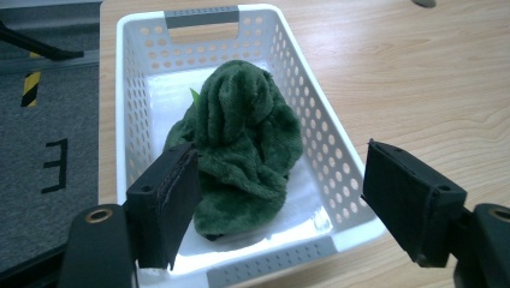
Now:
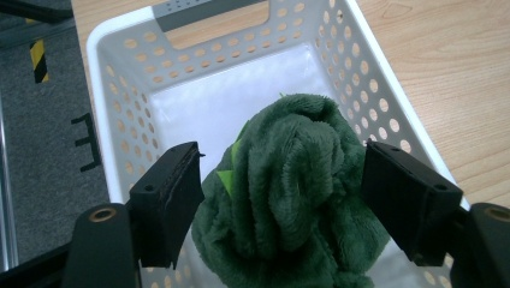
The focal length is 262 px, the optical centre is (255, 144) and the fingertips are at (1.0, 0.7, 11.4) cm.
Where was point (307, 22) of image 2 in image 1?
[263, 44]
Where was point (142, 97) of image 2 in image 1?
[142, 78]
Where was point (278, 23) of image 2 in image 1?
[243, 41]
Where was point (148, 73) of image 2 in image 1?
[150, 58]
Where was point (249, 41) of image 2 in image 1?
[223, 50]
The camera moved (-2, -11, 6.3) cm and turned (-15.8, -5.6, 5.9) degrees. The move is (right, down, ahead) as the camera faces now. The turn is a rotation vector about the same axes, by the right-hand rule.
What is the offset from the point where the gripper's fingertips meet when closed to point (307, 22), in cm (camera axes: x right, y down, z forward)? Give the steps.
Match in image 1: (263, 44)
Lens distortion: small
Corrected for the turn = (263, 44) rotated by (15.8, 5.6, -5.9) degrees = (276, -54)
Disparity in y = -54 - 22 = -76 px
Pixels from centre = -54 - 144 = -198 px
Depth = (focal length × move down - pixels from centre × move ahead) / disparity = (262 × (-11) - (-198) × 6.3) / (-76) = (-2882 - (-1247.4)) / (-76) = -1634.6 / (-76) = 21.5 cm
Right of the camera = (x - centre x) × depth / focal length = (307 - 255) × 21.5 / 262 = 4.3 cm
Down from the camera = (y - centre y) × depth / focal length = (22 - 144) × 21.5 / 262 = -10.0 cm
From the fingertips = (right, down, depth) - fingertips = (4.3, -10.0, 21.5) - (1.0, 0.7, 11.4) = (3.3, -10.7, 10.1) cm
Between the fingers? no
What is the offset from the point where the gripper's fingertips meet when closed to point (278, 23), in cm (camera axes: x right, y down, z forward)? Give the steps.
Match in image 1: (243, 41)
Lens distortion: small
Corrected for the turn = (243, 41) rotated by (15.8, 5.6, -5.9) degrees = (252, -54)
Disparity in y = -54 - 23 = -77 px
Pixels from centre = -54 - 144 = -198 px
Depth = (focal length × move down - pixels from centre × move ahead) / disparity = (262 × (-11) - (-198) × 6.3) / (-77) = (-2882 - (-1247.4)) / (-77) = -1634.6 / (-77) = 21.2 cm
Right of the camera = (x - centre x) × depth / focal length = (278 - 255) × 21.2 / 262 = 1.9 cm
Down from the camera = (y - centre y) × depth / focal length = (23 - 144) × 21.2 / 262 = -9.8 cm
From the fingertips = (right, down, depth) - fingertips = (1.9, -9.8, 21.2) - (1.0, 0.7, 11.4) = (0.9, -10.5, 9.8) cm
Between the fingers? no
